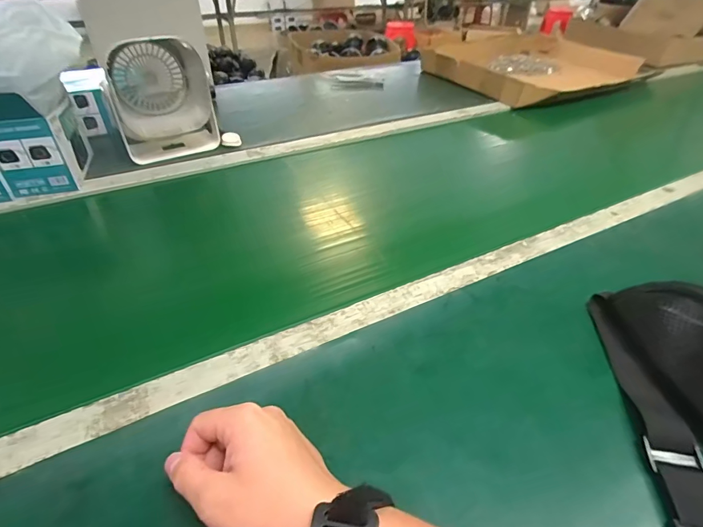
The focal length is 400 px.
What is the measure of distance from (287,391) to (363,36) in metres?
2.590

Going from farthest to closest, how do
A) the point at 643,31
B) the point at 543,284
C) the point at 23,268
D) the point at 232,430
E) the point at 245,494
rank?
the point at 643,31 > the point at 23,268 > the point at 543,284 > the point at 232,430 > the point at 245,494

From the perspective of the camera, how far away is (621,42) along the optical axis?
1526 mm

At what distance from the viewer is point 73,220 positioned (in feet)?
2.167

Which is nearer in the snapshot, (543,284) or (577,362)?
(577,362)

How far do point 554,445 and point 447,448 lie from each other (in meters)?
0.083

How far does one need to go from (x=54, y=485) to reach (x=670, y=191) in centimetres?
87.4

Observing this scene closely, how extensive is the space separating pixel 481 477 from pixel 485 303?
0.190 m

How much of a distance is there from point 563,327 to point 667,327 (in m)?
0.085

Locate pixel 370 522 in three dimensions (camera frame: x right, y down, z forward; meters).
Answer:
(0.010, 0.135, 0.210)

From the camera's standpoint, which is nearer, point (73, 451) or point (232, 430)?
point (232, 430)

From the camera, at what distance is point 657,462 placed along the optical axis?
0.299m

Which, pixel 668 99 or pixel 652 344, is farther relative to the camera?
pixel 668 99

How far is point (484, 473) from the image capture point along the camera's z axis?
0.298m

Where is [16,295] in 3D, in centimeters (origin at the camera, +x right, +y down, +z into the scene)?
(-52.2, 5.0, 63.1)

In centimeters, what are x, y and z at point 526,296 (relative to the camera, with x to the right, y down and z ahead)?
(19.5, 3.6, 44.9)

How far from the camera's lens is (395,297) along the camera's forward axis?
1.473ft

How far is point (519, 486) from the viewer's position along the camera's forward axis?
0.949ft

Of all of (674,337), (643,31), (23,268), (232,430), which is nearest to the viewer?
(232,430)

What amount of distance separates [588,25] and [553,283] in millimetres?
1630

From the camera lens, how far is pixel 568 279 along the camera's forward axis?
0.467 meters

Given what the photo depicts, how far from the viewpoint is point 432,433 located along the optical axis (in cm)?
33.1

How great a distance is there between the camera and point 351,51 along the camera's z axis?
87.10 inches
